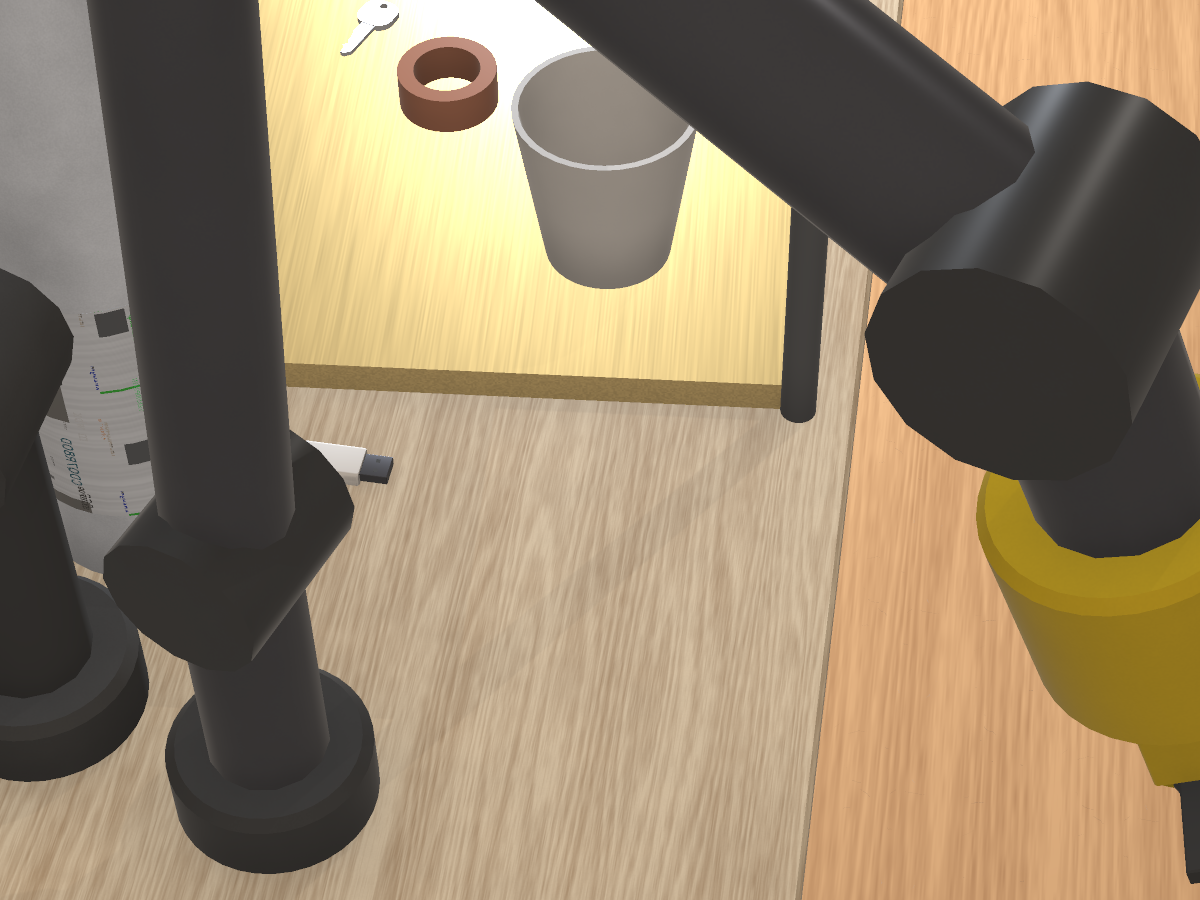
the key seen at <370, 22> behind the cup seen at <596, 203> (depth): 17.3 cm
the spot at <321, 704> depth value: 93.4 cm
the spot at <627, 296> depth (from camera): 113.6 cm
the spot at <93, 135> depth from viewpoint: 88.1 cm
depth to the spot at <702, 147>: 120.1 cm
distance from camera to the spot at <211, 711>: 91.1 cm
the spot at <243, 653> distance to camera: 85.0 cm
